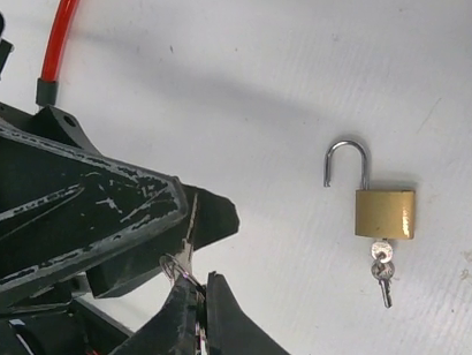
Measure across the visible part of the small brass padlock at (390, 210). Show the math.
Real size: about 4.1 cm
Edges: (356, 228), (415, 198)
Size in the image = sqrt((415 - 356)^2 + (228 - 198)^2) = 66 px
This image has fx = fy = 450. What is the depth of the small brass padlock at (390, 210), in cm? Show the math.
Depth = focal length * real size / size in the image = 450 * 4.1 / 66 = 28.0 cm
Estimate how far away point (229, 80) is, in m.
0.341
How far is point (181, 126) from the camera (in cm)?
37.4
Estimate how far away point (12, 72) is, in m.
0.478
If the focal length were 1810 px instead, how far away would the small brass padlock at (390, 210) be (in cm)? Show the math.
Depth = focal length * real size / size in the image = 1810 * 4.1 / 66 = 112.4 cm
